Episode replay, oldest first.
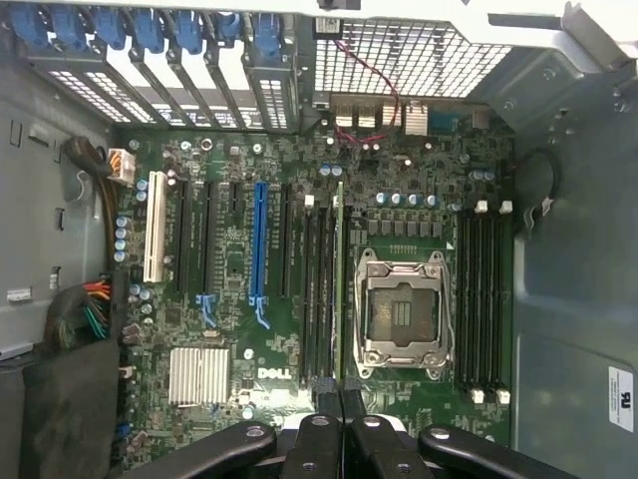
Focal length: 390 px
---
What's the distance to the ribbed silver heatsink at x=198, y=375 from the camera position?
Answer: That's 11.9 inches.
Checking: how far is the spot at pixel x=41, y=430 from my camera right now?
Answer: About 8.1 inches from the camera.
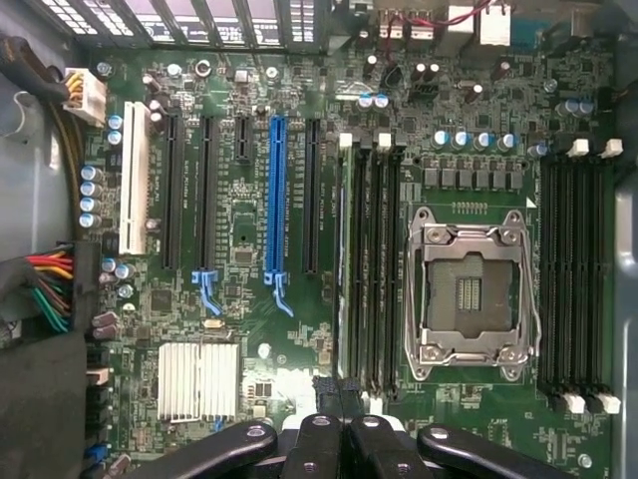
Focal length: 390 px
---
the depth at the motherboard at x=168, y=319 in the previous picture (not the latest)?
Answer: 12.3 inches from the camera.
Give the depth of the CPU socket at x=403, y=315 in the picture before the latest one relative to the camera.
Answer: The depth is 12.4 inches.
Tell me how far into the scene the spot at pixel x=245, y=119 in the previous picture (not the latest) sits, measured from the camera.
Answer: About 11.5 inches from the camera.
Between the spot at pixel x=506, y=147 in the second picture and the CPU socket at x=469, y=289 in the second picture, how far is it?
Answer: About 3.4 inches.
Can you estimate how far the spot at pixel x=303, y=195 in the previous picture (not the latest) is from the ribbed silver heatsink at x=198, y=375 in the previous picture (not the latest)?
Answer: It comes to 6.4 inches.
